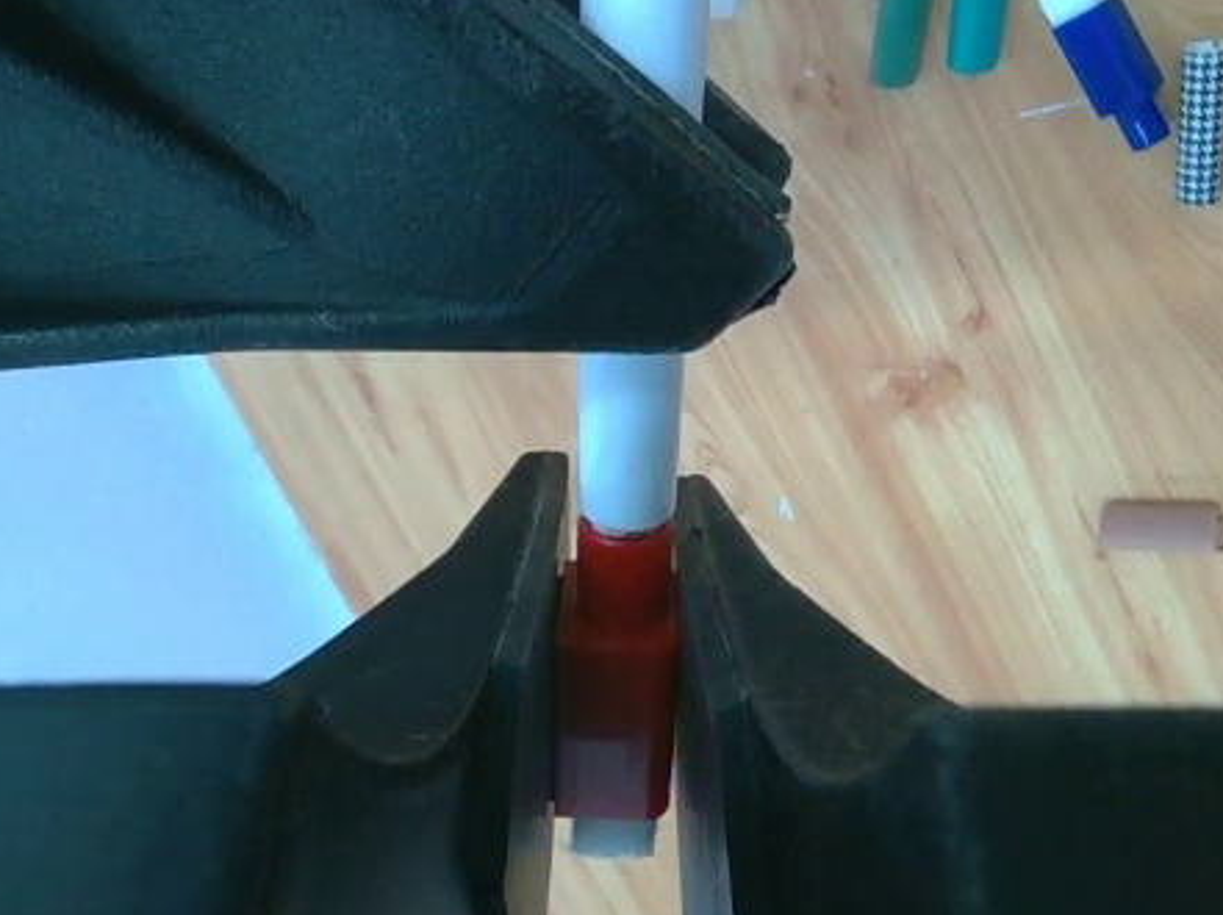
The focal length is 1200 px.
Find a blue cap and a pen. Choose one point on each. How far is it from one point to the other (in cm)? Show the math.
Blue cap: pixel (1102, 40), depth ≈ 25.9 cm
Pen: pixel (985, 40), depth ≈ 28.0 cm
Gap across the image ≈ 2.0 cm
Depth gap = 28.0 - 25.9 = 2.1 cm
Straight-line distance = √(gap across the image² + depth gap²) = √(2.0² + 2.1²) = 2.9 cm
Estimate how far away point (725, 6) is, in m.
0.322
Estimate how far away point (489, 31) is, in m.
0.078
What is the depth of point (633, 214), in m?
0.085
